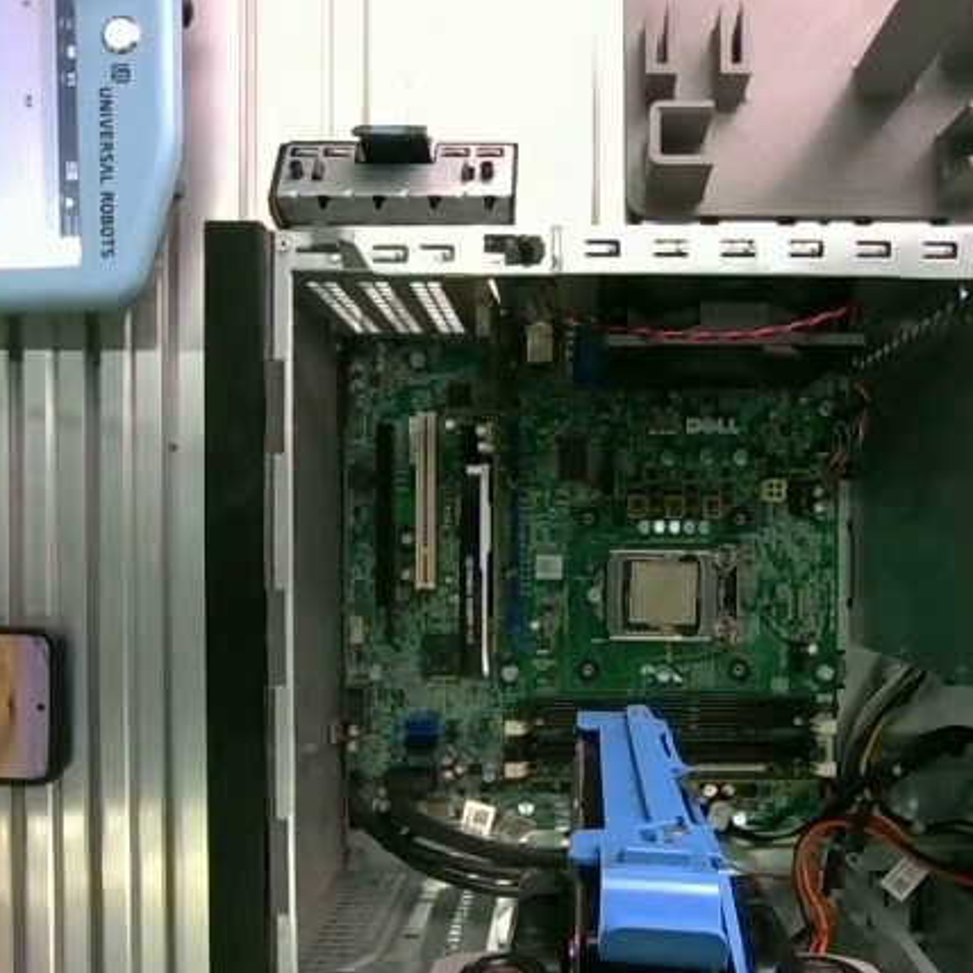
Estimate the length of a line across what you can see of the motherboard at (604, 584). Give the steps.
True size ≈ 24.2 cm
Endpoints: (346, 584), (837, 584)
Size in the image = 837 − 346 = 491 px
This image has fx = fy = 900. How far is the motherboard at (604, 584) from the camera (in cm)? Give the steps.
Depth = focal length × true size ÷ size in the image = 900 × 24.2 ÷ 491 = 44.4 cm
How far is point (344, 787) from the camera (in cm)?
44.3
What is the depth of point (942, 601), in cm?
33.9
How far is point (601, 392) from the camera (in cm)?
44.4
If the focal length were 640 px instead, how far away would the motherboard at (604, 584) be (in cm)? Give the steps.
Depth = focal length × true size ÷ size in the image = 640 × 24.2 ÷ 491 = 31.5 cm
